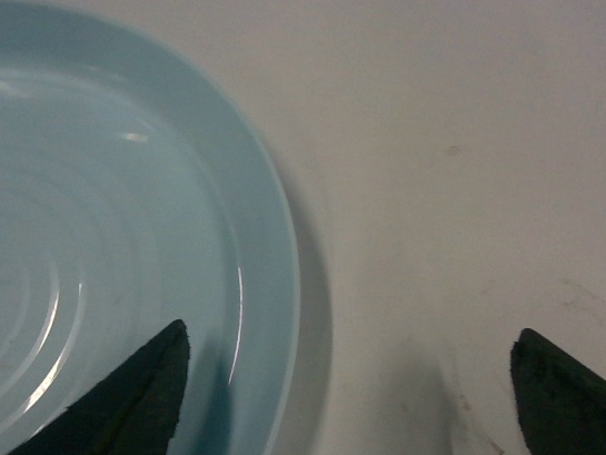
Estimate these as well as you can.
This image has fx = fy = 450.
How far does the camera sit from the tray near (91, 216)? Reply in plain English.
12.9 centimetres from the camera.
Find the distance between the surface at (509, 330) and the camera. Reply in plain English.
12.6 centimetres.
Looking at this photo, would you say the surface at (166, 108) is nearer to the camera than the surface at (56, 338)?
no
